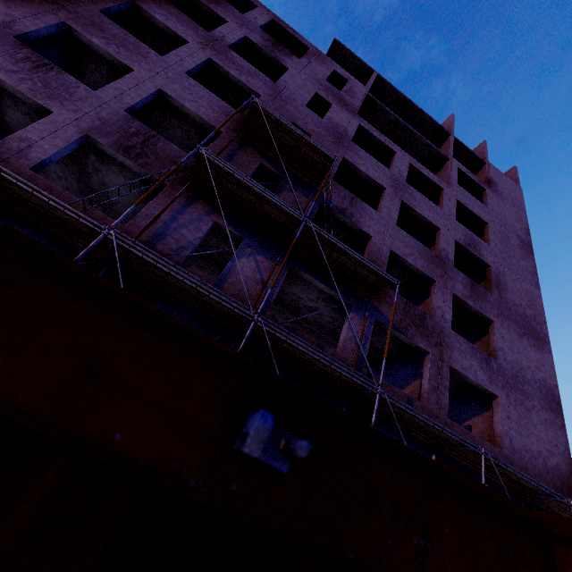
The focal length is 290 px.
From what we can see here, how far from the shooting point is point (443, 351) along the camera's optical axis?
12.2 metres

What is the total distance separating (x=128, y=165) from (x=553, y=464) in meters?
20.7

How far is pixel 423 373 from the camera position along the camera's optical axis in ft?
38.1

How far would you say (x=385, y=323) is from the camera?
11.5m

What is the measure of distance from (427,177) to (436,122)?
8.49 m

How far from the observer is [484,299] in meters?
15.2

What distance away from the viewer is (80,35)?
1105 centimetres

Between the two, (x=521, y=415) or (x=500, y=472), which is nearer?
(x=500, y=472)

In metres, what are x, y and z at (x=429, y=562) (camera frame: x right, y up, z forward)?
(0.16, -0.31, 0.32)

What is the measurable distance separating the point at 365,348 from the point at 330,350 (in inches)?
62.7

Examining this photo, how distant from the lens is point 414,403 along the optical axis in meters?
10.4

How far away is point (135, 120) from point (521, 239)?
24.5m

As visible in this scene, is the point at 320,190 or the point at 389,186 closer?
the point at 320,190

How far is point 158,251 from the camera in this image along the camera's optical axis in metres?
8.72

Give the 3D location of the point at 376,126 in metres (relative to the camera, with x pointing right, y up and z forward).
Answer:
(6.74, 11.85, 21.25)

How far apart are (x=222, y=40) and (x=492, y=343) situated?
67.7 ft

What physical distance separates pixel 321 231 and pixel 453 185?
590 inches

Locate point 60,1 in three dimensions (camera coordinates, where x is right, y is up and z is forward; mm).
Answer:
(-8834, 11143, 11195)

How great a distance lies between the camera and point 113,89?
34.6 feet

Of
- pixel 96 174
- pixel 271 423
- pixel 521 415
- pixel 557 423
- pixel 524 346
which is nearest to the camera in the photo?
pixel 271 423

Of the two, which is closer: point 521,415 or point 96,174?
point 96,174

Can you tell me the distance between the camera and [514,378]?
533 inches

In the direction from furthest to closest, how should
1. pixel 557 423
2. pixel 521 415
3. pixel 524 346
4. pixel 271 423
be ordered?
1. pixel 524 346
2. pixel 557 423
3. pixel 521 415
4. pixel 271 423
